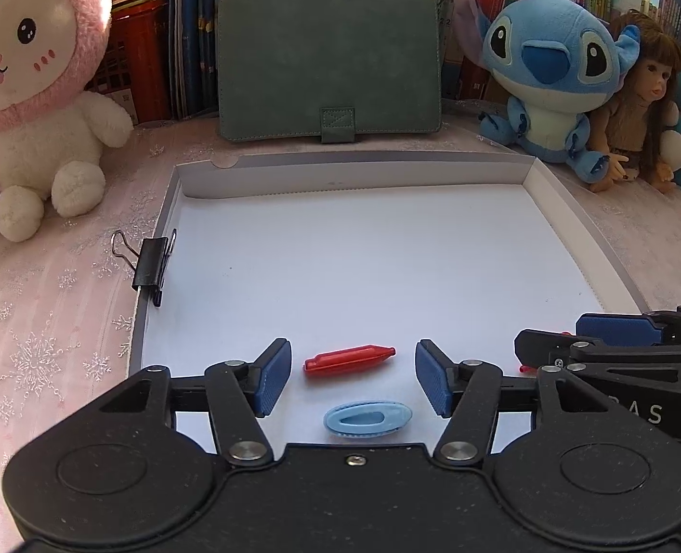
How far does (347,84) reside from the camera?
30.0 centimetres

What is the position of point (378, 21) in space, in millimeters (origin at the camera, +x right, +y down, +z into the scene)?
(34, -244, 280)

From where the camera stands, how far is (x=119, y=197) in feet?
0.830

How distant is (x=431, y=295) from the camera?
0.704ft

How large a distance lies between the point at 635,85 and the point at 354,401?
46.1cm

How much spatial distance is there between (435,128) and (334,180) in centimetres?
14.5

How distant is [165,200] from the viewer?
0.208m

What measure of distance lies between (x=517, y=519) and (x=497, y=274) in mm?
208

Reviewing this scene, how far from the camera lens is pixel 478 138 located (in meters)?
0.352

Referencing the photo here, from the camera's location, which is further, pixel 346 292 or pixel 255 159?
pixel 255 159

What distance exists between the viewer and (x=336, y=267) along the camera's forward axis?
0.223m

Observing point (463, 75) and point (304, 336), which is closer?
point (304, 336)

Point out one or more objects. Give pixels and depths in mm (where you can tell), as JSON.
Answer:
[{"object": "pink-hooded plush", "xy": [31, 96]}, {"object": "black binder clip", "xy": [149, 264], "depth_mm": 172}, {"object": "doll", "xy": [641, 106], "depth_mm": 292}, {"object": "blue plush", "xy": [549, 82], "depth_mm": 258}, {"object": "light blue oval clip", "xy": [367, 419], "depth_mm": 155}, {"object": "green case", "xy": [329, 60], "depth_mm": 287}]

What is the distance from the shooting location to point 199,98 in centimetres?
33.5

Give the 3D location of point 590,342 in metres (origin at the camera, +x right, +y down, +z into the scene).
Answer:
(0.107, 0.030, 0.126)

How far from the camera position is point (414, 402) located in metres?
0.172

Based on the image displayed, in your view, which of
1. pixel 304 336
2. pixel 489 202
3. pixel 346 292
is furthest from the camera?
pixel 489 202

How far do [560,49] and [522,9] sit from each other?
5.9 centimetres
